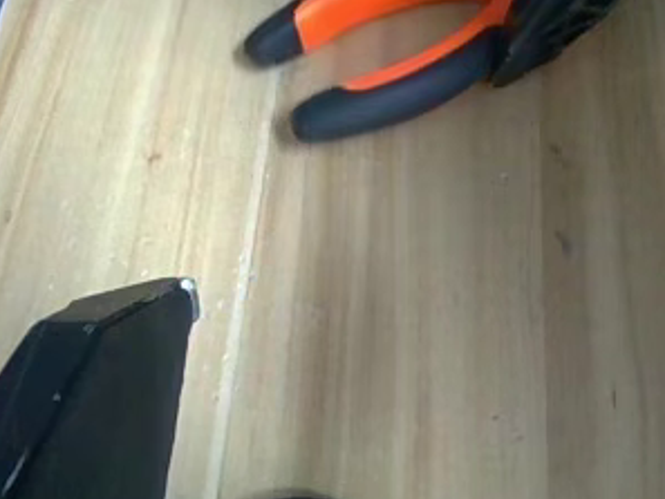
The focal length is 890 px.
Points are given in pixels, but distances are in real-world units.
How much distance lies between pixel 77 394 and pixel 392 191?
7.07 inches

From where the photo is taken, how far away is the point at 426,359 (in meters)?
0.225

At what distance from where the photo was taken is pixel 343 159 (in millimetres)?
255

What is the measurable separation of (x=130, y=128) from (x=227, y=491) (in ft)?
0.376

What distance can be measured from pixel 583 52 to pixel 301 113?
86 mm

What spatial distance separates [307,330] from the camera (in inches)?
9.24

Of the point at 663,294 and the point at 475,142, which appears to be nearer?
the point at 663,294

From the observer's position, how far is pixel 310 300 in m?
0.238

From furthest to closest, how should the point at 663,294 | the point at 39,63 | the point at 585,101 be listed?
1. the point at 39,63
2. the point at 585,101
3. the point at 663,294

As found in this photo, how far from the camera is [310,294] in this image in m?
0.239

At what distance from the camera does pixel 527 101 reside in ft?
0.830

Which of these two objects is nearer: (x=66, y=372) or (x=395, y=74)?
(x=66, y=372)

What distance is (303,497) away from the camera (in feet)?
0.701

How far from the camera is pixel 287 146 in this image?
0.260m

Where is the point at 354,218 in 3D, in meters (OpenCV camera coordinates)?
(0.007, -0.009, 0.247)

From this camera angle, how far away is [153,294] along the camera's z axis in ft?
0.318

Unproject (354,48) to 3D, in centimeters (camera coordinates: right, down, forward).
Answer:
(0.7, -6.2, 27.3)

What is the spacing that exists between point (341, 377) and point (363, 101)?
0.079m

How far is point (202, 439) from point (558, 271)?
3.97 inches

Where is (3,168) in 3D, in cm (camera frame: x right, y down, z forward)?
(-9.8, -2.4, 27.5)

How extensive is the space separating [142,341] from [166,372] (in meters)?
0.010

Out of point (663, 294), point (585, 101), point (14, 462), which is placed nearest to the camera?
point (14, 462)

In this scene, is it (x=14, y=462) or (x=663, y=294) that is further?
(x=663, y=294)
